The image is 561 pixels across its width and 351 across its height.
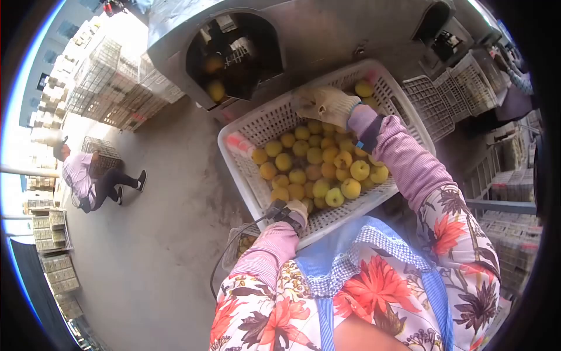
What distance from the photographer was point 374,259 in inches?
7.26

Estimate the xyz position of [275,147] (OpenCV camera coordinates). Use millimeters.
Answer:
(3, -108, 654)

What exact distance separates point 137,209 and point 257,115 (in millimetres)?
2304

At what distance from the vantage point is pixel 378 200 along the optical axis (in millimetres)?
376

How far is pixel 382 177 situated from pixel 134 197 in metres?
2.47

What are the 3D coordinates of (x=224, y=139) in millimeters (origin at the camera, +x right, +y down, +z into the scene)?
(-126, -95, 436)

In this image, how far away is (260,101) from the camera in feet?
1.45

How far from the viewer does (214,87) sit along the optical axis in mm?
364

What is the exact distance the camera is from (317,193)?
57.4 centimetres

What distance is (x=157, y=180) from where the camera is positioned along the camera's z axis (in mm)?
1629

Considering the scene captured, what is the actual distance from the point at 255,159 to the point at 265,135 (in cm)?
11.4

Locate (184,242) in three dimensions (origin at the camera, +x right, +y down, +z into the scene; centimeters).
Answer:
(-96.1, 70.1, 166.2)

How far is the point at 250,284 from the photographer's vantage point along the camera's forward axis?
213 mm

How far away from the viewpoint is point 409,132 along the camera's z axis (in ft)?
1.38

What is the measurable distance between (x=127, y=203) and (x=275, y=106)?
2.48m

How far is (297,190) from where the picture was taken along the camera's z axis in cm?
62.7

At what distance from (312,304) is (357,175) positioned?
420 millimetres
